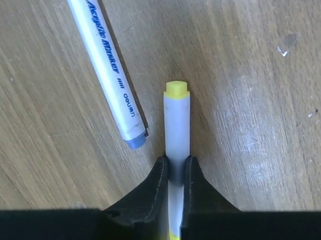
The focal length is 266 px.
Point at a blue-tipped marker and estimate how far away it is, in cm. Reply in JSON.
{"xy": [100, 52], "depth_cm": 12.2}
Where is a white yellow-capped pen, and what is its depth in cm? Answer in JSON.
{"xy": [177, 123], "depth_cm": 13.4}
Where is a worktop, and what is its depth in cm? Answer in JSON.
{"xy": [276, 100], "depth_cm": 13.8}
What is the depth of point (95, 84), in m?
0.137
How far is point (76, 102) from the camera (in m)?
0.141
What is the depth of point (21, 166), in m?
0.156
